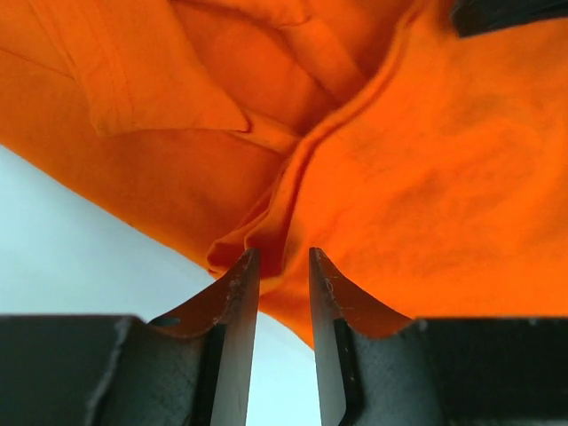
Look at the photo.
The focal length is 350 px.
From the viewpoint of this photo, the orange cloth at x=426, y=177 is 17 cm away.
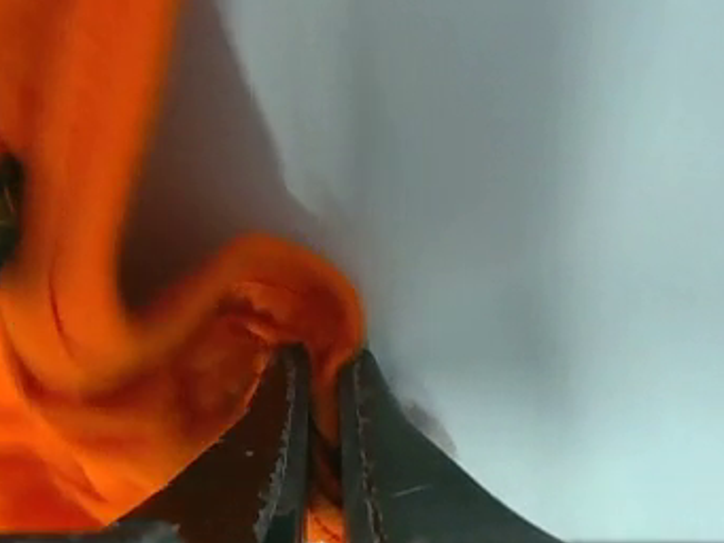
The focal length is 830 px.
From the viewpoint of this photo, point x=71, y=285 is 13 cm away.
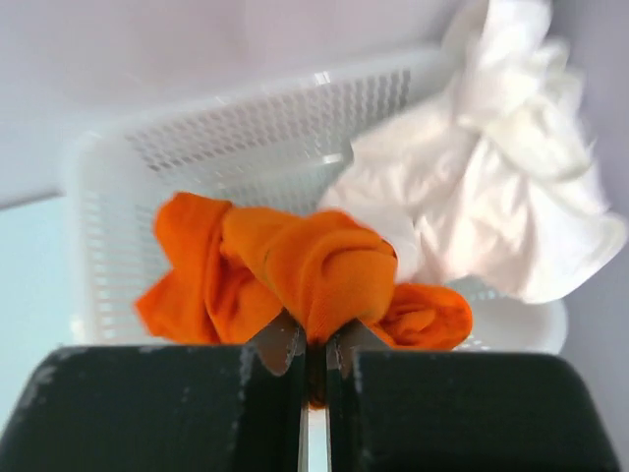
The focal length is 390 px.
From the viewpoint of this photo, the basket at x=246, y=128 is 33 cm away.
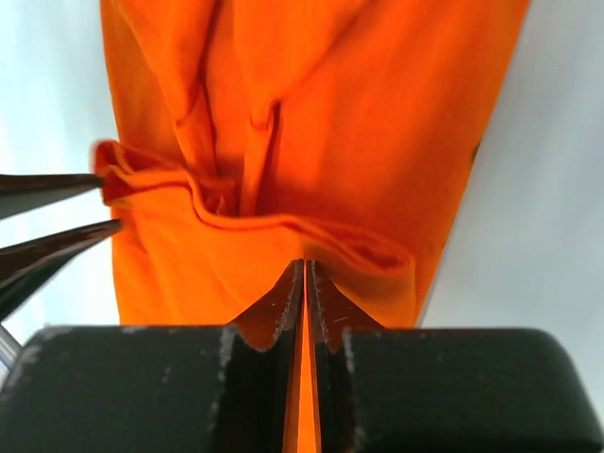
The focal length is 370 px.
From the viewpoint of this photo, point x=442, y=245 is 14 cm away.
